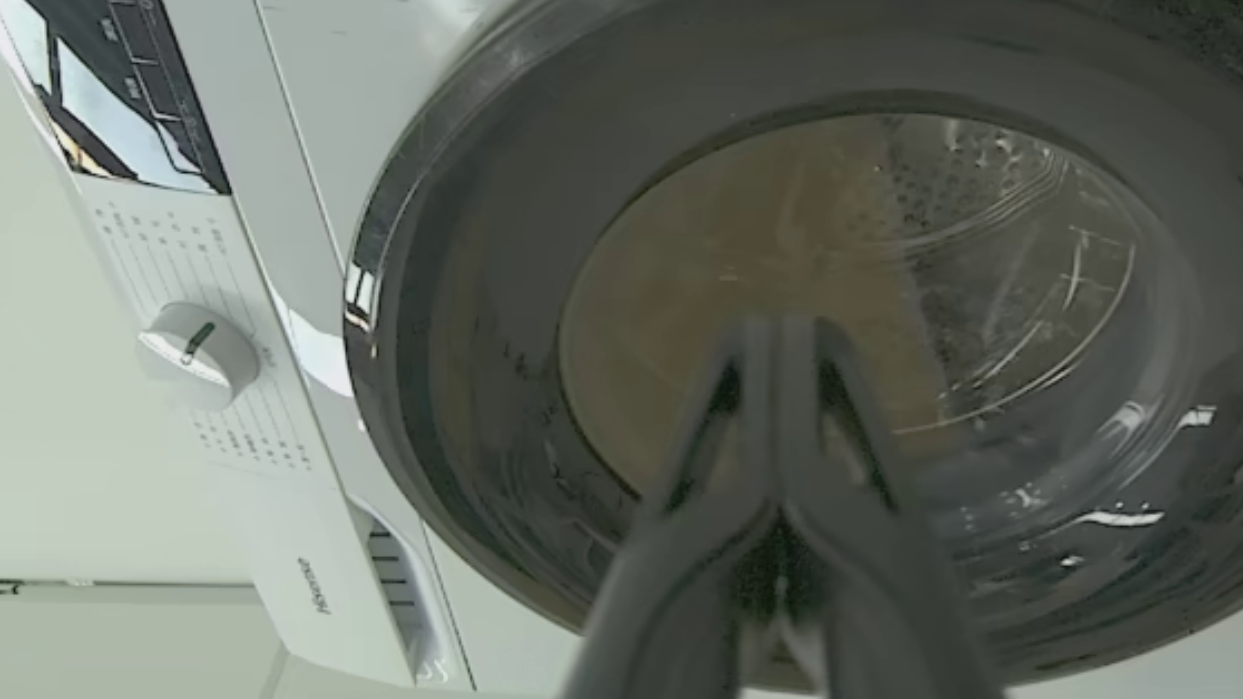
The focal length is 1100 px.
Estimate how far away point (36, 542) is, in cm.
170.4
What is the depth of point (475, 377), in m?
0.499
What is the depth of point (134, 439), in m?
1.524
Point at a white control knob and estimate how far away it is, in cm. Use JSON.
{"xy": [194, 350], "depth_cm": 53.3}
